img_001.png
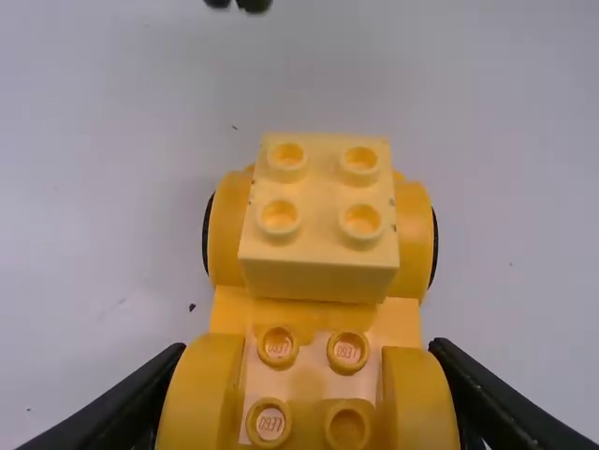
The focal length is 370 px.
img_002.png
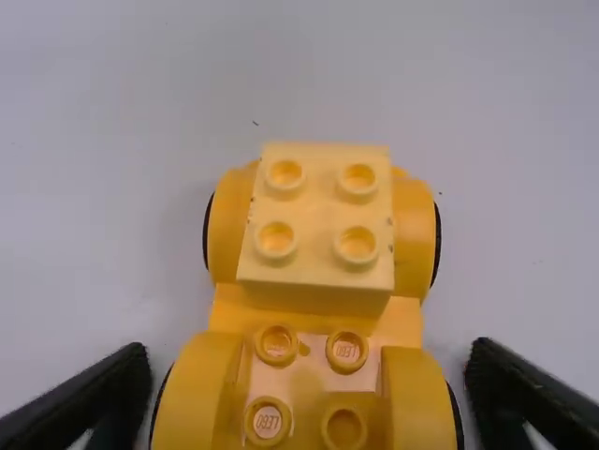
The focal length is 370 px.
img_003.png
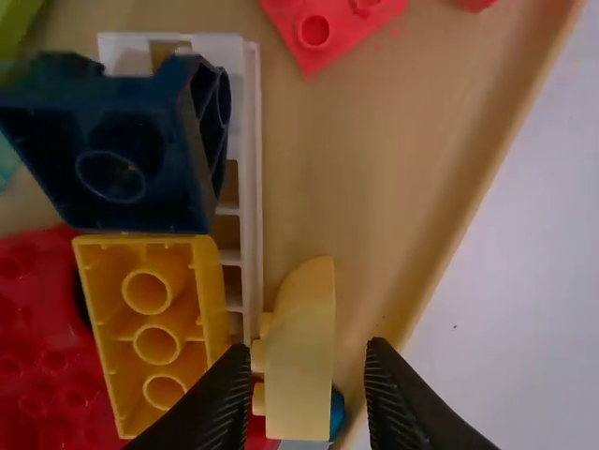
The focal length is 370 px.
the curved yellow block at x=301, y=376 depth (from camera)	103 mm
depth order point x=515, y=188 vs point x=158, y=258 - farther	Point x=515, y=188
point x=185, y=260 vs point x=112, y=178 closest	Point x=112, y=178
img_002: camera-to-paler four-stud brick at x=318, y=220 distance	80 mm
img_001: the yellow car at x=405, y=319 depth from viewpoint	89 mm
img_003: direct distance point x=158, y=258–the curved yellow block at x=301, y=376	51 mm
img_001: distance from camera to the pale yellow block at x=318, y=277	77 mm
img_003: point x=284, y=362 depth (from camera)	102 mm
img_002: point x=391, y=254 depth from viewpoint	76 mm
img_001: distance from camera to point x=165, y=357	81 mm
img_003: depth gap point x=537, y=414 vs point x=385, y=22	51 mm
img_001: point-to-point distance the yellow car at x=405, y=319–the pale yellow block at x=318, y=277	28 mm
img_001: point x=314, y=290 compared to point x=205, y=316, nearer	Point x=314, y=290
